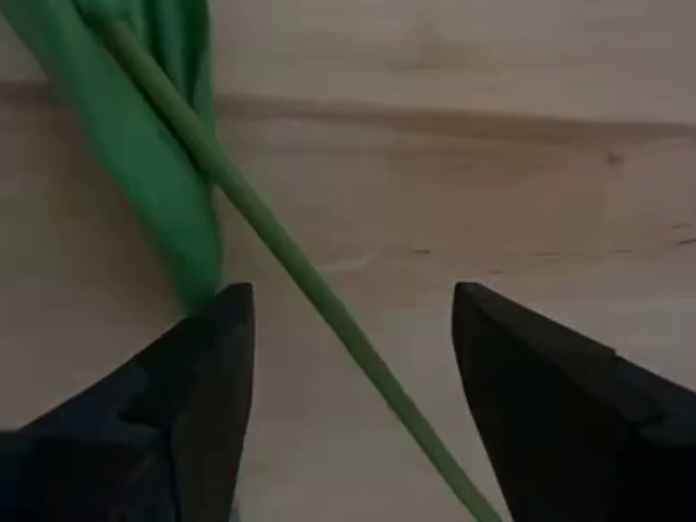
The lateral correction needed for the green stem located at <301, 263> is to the left.
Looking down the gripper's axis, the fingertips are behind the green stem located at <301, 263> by 21 mm.
